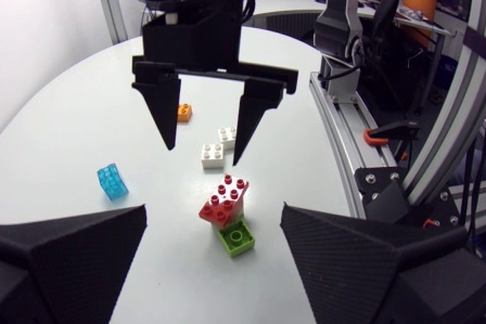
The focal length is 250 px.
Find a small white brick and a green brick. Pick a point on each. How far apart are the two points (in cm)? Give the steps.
Small white brick: pixel (213, 150), depth ≈ 37.0 cm
Green brick: pixel (237, 237), depth ≈ 27.1 cm
Gap across the image ≈ 10.4 cm
Depth gap = 37.0 − 27.1 = 9.9 cm
Straight-line distance = √(gap across the image² + depth gap²) = √(10.4² + 9.9²) = 14.4 cm
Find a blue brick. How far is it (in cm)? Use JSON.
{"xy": [113, 186], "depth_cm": 33.2}
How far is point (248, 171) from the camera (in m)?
0.356
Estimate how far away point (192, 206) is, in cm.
32.4
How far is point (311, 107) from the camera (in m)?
0.448
